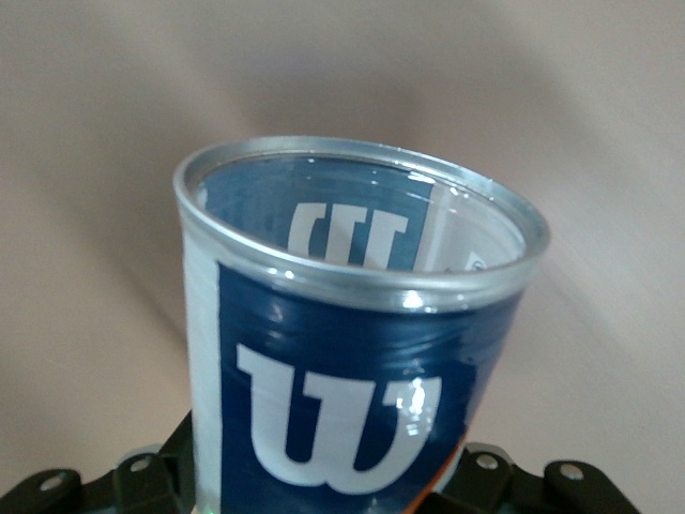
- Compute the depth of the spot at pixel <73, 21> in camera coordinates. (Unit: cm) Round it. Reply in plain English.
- Relative to the camera, the spot at pixel <73, 21> sits at a depth of 21 cm.
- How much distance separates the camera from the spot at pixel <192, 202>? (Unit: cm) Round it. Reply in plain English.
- Along the camera's viewing axis, the spot at pixel <192, 202> is 10 cm out.
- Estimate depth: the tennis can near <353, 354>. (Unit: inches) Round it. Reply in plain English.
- Looking through the camera, the tennis can near <353, 354> is about 3 in away.
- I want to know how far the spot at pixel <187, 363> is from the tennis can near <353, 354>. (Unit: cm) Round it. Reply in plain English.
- The spot at pixel <187, 363> and the tennis can near <353, 354> sit about 19 cm from each other.
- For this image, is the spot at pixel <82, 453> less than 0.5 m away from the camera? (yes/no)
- Yes
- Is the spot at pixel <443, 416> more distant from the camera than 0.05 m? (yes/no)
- Yes
